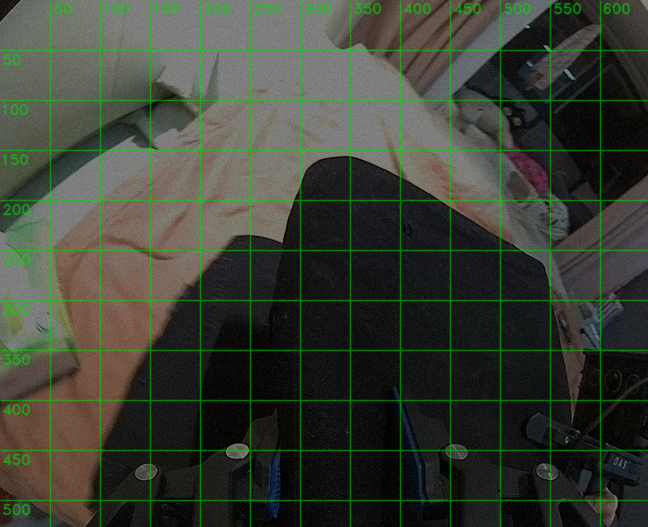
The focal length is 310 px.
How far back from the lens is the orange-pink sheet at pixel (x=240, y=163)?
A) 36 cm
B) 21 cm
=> A)
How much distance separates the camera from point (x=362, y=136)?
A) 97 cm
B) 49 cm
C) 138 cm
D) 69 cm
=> B)
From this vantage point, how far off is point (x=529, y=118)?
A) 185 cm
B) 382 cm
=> A)
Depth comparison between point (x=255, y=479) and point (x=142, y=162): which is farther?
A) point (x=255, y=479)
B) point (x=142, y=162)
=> B)
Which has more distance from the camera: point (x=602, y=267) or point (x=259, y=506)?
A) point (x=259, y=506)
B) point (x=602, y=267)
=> B)
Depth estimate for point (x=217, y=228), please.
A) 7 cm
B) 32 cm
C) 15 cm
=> B)
